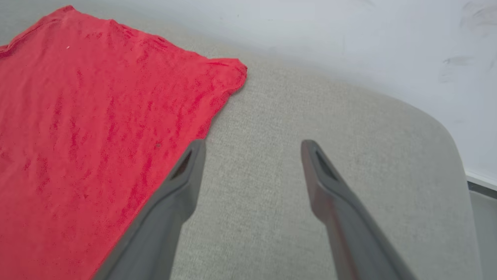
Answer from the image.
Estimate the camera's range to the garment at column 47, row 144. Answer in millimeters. Depth: 262 millimeters.
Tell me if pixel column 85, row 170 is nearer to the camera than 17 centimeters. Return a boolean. False
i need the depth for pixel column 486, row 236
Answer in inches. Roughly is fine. Close to 25 inches.
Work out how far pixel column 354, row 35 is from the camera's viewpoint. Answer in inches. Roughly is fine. It's 18 inches away.
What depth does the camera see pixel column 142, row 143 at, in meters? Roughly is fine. Approximately 0.28 meters.
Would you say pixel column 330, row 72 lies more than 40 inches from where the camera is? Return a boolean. False
